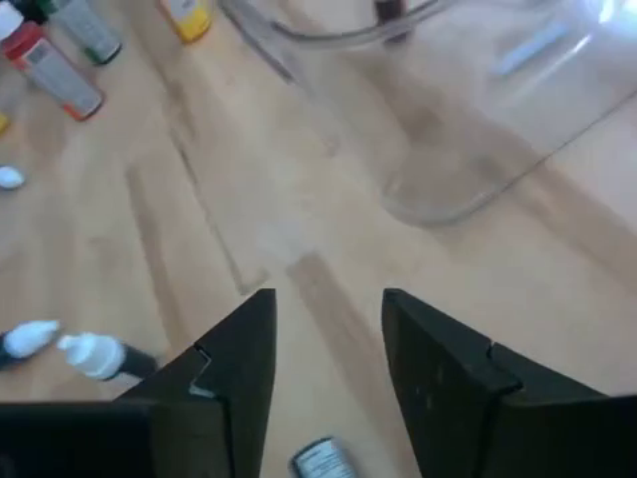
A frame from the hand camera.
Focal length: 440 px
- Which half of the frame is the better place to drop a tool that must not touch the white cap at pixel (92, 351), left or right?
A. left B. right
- B
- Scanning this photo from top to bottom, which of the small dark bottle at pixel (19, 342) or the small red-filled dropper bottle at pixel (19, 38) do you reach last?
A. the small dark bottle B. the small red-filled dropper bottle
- A
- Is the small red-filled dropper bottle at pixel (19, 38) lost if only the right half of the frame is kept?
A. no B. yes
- B
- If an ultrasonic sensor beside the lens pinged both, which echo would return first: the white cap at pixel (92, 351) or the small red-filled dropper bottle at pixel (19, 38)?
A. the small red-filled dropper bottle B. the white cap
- B
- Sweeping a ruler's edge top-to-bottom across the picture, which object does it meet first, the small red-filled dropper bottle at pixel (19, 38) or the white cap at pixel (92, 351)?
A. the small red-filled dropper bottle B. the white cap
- A
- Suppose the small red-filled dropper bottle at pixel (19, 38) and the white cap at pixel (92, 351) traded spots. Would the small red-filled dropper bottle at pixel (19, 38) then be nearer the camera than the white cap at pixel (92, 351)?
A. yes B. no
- A
